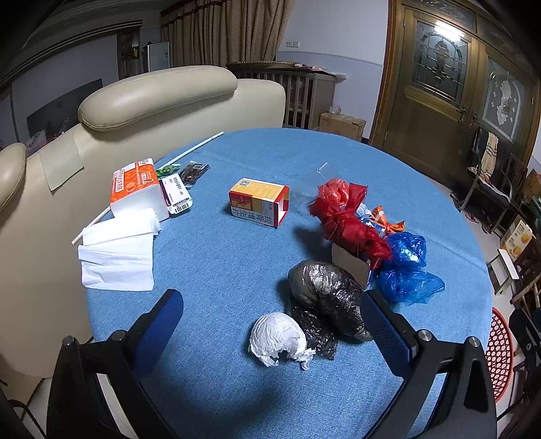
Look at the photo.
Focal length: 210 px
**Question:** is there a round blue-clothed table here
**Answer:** yes

